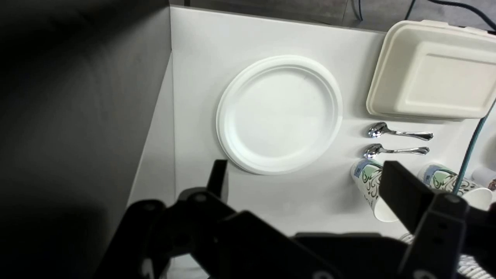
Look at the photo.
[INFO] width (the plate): 22 centimetres
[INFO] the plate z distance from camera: 49 centimetres
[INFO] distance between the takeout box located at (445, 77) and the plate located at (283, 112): 26 centimetres
